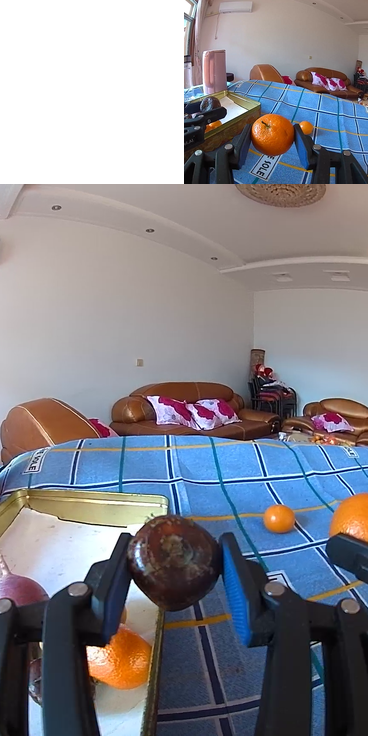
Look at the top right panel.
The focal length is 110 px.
Q1. Is point (292, 19) set back farther from the camera than the blue checked cloth @ (339, 127)? Return a boolean.
A1. True

Q2. Is the small orange @ (306, 127) set back farther from the camera than the tray @ (243, 101)? Return a boolean.
A2. False

Q3. Is point (322, 47) set back farther from the camera than point (285, 28)? Return a boolean.
A3. True

Q4. If you stretched a string from the small orange @ (306, 127) straight to the tray @ (243, 101), how long would it be?
A4. About 0.7 ft.

Q5. How far off is point (292, 19) from point (294, 39)?
A5. About 2.0 ft.

Q6. Can you measure point (322, 47) to the blue checked cloth @ (339, 127)?
A6. About 10.2 ft.

